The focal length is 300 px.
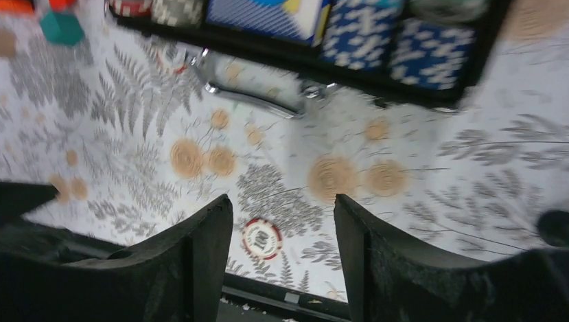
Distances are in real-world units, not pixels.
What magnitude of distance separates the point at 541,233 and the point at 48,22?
462 millimetres

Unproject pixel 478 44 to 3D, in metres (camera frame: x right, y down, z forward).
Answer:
(0.109, -0.065, 0.165)

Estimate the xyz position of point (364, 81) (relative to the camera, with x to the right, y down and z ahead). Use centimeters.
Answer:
(5.0, -5.0, 18.5)

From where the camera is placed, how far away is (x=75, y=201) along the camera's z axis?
37.3 cm

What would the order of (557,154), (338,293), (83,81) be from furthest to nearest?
(83,81)
(338,293)
(557,154)

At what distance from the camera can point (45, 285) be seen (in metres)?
0.038

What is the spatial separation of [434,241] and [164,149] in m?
0.262

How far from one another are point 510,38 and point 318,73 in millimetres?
123

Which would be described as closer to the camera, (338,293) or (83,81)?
(338,293)

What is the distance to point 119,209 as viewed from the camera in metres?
0.345

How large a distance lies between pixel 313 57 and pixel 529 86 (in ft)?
0.455

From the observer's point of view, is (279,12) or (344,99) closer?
(279,12)

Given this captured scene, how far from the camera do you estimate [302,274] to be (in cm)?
27.0

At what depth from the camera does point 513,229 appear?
203 mm

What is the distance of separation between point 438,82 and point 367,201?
106mm

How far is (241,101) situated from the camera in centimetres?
25.5

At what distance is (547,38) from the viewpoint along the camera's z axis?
18.0 centimetres

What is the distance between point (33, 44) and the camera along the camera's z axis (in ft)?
1.152

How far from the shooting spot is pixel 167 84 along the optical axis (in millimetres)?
290

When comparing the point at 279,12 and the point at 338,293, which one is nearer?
the point at 279,12

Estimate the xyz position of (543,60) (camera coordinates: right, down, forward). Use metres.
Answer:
(0.161, -0.062, 0.183)

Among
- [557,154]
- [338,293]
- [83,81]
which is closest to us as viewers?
[557,154]

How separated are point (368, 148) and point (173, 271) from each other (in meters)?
0.187
